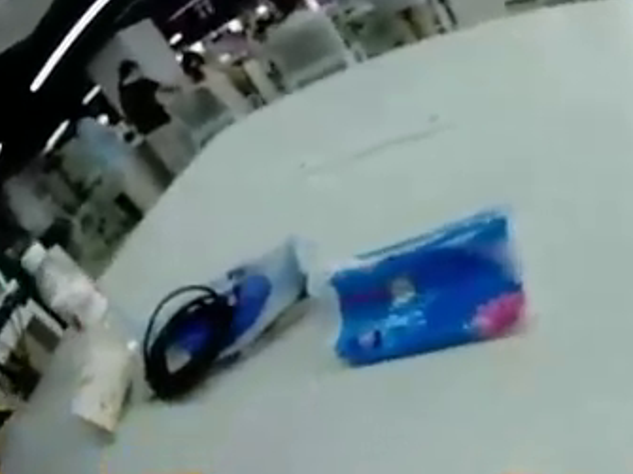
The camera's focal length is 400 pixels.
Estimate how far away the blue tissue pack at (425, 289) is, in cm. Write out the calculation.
Physical span ~ 12.4 cm
Opposite edges: (341, 309), (518, 267)
Apparent span = sqrt((518 - 341)**2 + (309 - 267)**2) = 182 px
Distance = focal length * physical span / apparent span = 400 * 12.4 / 182 = 27.3 cm
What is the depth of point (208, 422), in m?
0.29
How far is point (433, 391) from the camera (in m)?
0.22
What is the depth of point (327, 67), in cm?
232.7
